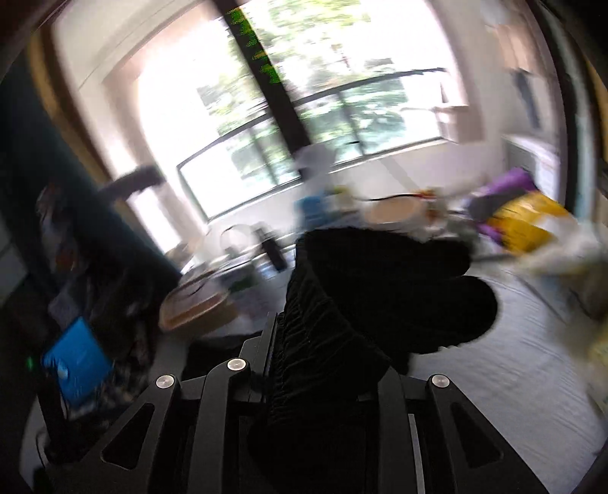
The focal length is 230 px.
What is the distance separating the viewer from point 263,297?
0.383 m

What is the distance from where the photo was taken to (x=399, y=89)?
1441 mm

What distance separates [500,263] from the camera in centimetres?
24.1

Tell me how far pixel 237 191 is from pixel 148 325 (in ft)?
5.793

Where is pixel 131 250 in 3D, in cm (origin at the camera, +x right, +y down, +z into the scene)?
(-38.4, -2.0, 42.4)

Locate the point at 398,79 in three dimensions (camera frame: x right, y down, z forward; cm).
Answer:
(80.4, -149.2, 138.0)

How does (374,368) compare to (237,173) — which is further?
(237,173)

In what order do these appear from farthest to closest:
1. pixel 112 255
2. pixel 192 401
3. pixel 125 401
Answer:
pixel 112 255
pixel 125 401
pixel 192 401

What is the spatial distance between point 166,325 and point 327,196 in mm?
365

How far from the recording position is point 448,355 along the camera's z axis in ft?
0.661

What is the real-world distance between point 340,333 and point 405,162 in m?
1.986

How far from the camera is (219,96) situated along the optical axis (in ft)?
4.967

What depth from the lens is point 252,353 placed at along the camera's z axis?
0.294ft

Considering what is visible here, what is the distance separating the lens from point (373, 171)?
1.757 metres

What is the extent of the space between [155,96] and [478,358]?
8.214 feet

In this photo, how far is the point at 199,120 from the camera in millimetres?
1618

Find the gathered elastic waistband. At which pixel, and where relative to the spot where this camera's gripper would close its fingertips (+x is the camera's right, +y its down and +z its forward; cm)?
[315, 323], offset (0.4, -1.3, -4.5)

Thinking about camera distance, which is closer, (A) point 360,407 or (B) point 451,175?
(A) point 360,407
